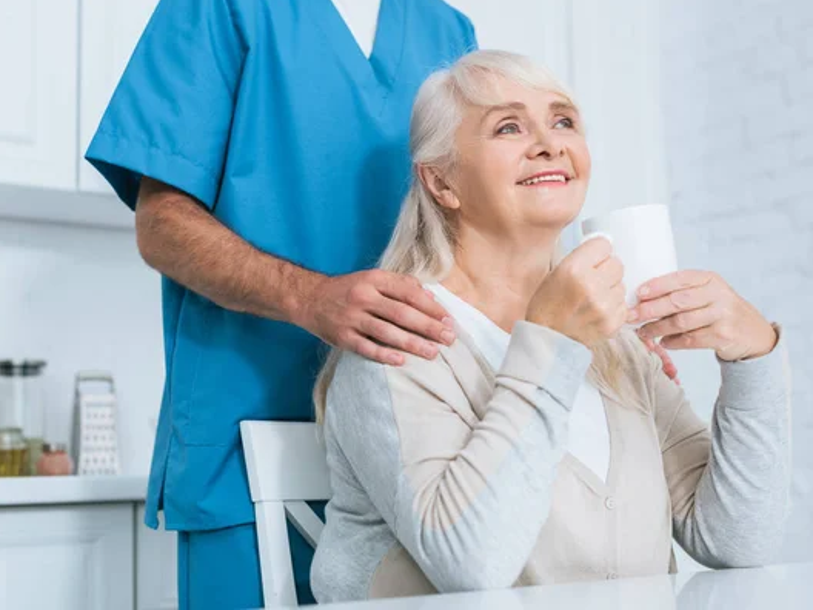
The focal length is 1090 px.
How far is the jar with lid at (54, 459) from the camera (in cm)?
215.8
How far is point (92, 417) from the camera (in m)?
2.23
